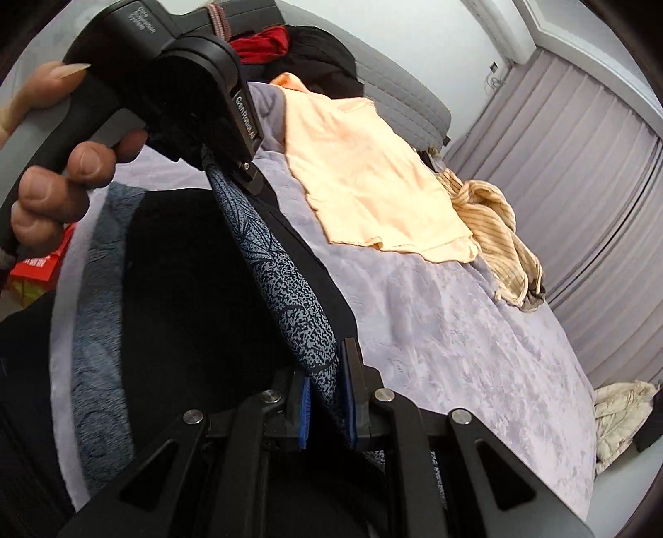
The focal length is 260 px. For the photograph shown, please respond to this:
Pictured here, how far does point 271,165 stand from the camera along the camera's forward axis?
0.430 m

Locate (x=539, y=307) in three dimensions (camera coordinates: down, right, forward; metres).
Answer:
(0.107, 0.941, 0.822)

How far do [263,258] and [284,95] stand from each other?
1.919ft

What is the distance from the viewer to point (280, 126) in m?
0.496

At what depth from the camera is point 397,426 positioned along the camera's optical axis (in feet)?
0.198

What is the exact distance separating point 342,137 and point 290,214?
299 millimetres

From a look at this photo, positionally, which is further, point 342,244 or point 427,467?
point 342,244

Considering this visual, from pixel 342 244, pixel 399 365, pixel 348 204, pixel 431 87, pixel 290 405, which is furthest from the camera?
pixel 431 87

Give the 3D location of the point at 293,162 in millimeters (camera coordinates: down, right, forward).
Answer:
(-242, -62, 468)

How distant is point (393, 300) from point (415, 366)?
3.71 inches

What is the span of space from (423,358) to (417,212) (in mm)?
393

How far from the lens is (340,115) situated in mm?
522

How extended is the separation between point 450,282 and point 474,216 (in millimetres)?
421

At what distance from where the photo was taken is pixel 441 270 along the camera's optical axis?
0.445m

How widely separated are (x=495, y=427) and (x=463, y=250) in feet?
1.477

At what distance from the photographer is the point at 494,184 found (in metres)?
1.515

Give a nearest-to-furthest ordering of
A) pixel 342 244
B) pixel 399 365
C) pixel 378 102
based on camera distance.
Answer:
pixel 399 365, pixel 342 244, pixel 378 102

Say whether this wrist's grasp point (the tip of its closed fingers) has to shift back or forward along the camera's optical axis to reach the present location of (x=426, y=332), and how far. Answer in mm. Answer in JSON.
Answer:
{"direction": "forward", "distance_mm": 181}

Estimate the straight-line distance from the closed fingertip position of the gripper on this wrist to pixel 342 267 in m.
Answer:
0.204

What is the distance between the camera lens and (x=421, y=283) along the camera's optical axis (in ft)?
1.248

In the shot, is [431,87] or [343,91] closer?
[343,91]

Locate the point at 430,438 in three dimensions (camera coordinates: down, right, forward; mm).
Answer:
(46, 31, 61)

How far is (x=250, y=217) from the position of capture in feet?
0.394

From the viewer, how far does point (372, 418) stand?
6.8 cm

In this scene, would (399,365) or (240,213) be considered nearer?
(240,213)

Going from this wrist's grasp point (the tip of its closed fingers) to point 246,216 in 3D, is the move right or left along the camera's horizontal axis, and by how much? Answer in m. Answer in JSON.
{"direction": "left", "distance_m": 0.040}

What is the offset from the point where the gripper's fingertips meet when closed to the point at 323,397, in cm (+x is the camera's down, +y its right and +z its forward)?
(0.8, -0.2, -3.7)
